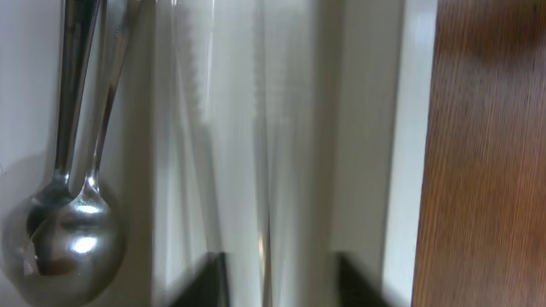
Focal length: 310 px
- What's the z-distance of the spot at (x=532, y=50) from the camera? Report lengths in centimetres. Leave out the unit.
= 19.8
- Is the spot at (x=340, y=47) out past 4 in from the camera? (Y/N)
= Y
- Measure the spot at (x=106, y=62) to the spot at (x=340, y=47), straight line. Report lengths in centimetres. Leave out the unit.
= 12.4
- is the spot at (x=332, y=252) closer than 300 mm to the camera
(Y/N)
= Y
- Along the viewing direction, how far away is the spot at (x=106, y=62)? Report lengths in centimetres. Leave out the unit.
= 15.6
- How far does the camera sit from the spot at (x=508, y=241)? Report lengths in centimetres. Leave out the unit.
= 20.7
